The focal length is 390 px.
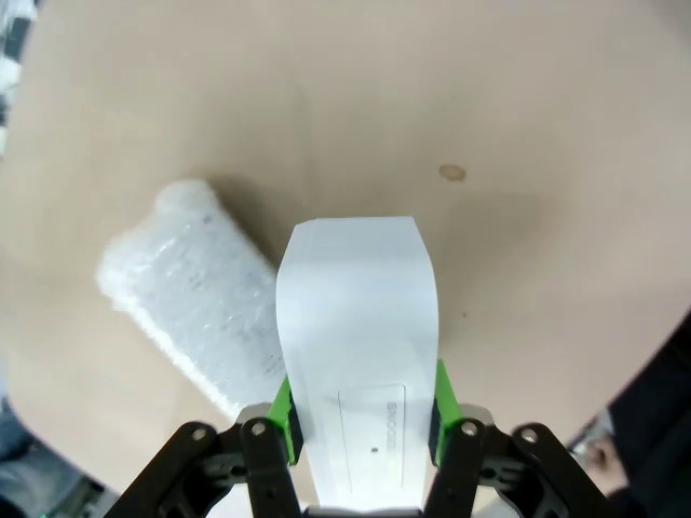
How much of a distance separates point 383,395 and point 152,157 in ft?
0.74

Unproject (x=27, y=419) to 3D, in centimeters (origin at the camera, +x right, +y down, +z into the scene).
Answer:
(-47.3, 22.4, 40.7)

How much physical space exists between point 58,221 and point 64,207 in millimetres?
16

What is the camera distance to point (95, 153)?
0.797 feet

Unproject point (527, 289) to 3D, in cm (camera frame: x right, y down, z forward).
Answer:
(12.5, 1.5, 24.9)

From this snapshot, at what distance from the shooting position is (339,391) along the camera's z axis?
0.358ft

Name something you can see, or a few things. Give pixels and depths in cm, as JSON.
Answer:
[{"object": "clock", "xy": [358, 313], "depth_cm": 9.9}]

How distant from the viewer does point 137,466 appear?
393 millimetres

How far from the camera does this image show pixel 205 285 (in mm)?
200

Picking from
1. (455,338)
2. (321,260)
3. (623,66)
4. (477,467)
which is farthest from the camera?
(455,338)

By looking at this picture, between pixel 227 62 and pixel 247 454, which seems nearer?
pixel 247 454

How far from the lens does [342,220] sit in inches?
5.51

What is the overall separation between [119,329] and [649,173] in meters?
0.44

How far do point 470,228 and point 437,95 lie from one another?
0.09 m

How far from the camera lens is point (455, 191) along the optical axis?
22.9cm

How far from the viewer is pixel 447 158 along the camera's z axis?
22.1 centimetres

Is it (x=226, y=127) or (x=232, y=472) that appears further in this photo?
(x=226, y=127)

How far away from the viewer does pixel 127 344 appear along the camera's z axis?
310 millimetres
